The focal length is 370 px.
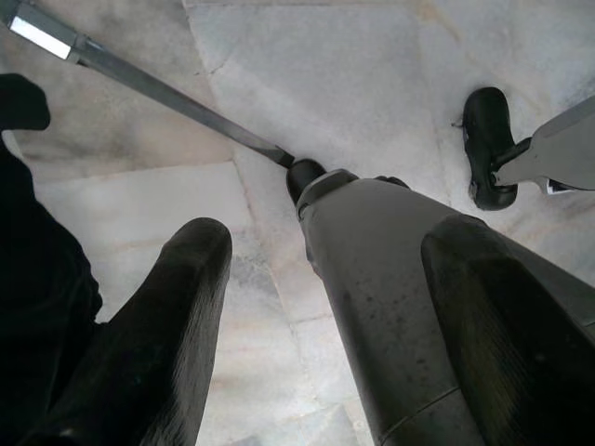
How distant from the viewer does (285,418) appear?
69.1cm

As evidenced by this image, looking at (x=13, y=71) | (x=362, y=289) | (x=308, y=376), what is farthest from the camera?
(x=308, y=376)

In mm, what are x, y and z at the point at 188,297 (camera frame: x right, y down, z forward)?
(-20, 13, 66)

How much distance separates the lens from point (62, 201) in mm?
577

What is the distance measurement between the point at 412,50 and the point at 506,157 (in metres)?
0.208

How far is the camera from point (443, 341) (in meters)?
0.090

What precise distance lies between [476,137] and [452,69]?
10.9 centimetres

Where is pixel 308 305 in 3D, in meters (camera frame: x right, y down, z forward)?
(0.017, 0.139, 0.639)

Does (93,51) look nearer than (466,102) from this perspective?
Yes

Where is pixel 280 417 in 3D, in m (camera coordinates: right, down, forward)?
(-0.034, 0.361, 0.689)

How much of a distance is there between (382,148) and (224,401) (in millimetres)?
523

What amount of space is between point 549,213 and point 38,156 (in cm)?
82.6

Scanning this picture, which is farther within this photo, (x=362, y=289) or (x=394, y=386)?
(x=362, y=289)

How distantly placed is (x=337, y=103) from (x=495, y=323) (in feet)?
1.770

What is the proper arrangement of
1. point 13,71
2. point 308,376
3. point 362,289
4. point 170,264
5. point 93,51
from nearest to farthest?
point 170,264 → point 362,289 → point 93,51 → point 13,71 → point 308,376

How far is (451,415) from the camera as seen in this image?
0.077 meters

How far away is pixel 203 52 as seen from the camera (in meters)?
0.536

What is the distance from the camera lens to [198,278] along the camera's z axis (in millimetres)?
71

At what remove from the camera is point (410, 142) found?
585mm

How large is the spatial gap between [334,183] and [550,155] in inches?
10.99

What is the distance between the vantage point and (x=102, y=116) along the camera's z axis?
55.1cm

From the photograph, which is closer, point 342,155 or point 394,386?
point 394,386

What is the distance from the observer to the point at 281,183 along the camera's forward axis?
23.21 inches
